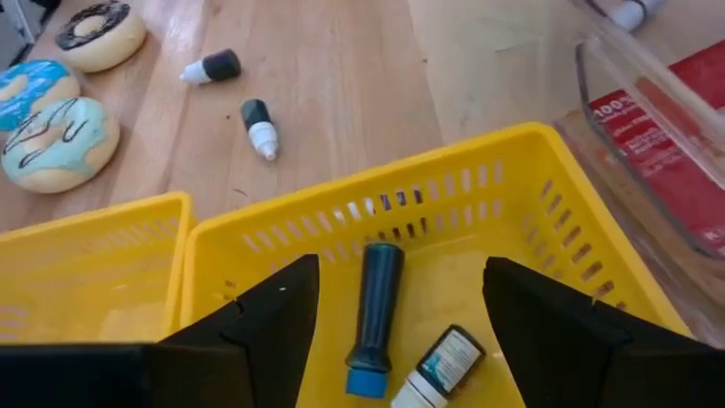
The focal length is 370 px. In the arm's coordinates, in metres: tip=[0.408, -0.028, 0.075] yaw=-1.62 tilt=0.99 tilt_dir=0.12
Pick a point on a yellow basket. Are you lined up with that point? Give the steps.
Yellow basket: at (476, 181)
Spot straight below the gripper: (425, 333)
Gap right in the picture ≈ 0.031 m
Gap up in the picture ≈ 0.050 m
Picture right, in the arm's axes = (cos(yaw), sin(yaw)) = (cos(-1.62), sin(-1.62)) = (-0.049, -0.999)
Picture up, in the arm's axes = (-sin(yaw), cos(yaw)) = (0.999, -0.049)
Move = gap right × picture right + gap up × picture up = 0.031 × (-0.049, -0.999) + 0.050 × (0.999, -0.049) = (0.048, -0.033) m
Goal = tip + move = (0.408, -0.028) + (0.048, -0.033) = (0.456, -0.061) m
Length of the move = √(0.048² + (-0.033)²) = 0.058 m
Lined up (within 0.02 m)? 0.058 ≥ 0.02, so no
